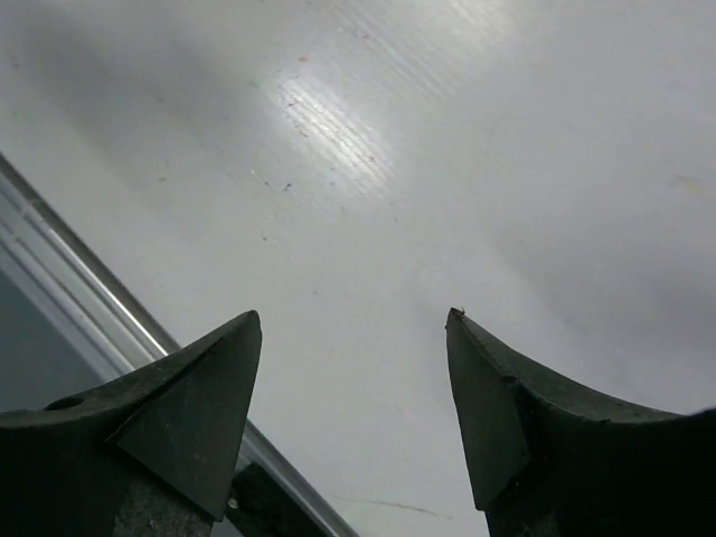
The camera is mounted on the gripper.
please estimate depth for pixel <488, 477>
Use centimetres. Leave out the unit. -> 9.6
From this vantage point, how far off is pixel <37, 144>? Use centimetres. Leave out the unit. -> 36.7
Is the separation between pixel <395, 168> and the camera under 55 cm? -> yes
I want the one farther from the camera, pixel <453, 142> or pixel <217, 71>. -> pixel <217, 71>
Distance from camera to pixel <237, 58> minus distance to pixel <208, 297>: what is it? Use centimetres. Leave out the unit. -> -6.6
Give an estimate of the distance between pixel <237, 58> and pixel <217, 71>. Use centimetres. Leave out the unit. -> 1.8
